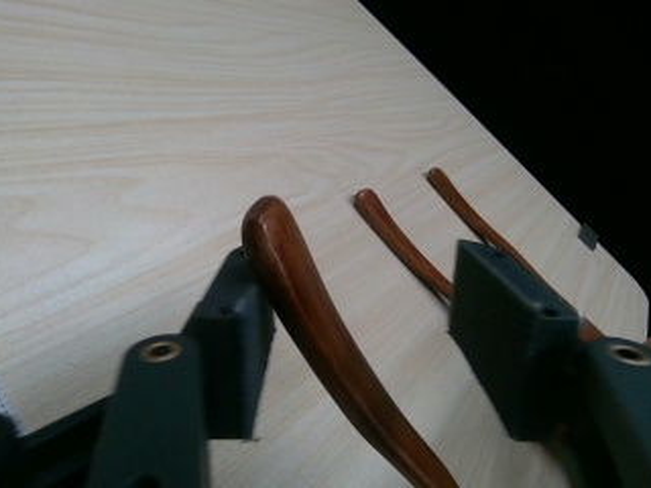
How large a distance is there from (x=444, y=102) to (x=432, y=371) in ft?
1.13

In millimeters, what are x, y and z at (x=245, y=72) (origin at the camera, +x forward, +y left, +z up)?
(275, 50, 107)

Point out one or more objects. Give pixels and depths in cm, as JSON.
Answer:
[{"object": "raised handle", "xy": [312, 306], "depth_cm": 8.2}]

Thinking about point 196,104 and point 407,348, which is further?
point 196,104

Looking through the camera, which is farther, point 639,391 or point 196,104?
point 196,104

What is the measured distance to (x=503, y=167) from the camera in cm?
43.8

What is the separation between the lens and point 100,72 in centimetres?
20.3

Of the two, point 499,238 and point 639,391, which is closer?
point 639,391

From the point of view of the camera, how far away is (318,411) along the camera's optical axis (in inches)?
6.09

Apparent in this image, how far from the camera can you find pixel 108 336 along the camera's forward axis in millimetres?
132

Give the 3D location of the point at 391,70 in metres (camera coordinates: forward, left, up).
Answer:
(0.435, -0.065, 0.172)

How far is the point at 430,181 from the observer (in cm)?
32.4

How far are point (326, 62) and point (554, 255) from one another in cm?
24.8

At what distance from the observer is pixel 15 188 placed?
14.4 centimetres

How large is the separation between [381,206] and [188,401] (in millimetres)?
205

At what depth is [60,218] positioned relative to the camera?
0.15 meters

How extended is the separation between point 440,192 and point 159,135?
0.652ft

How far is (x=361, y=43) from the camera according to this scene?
17.28 inches
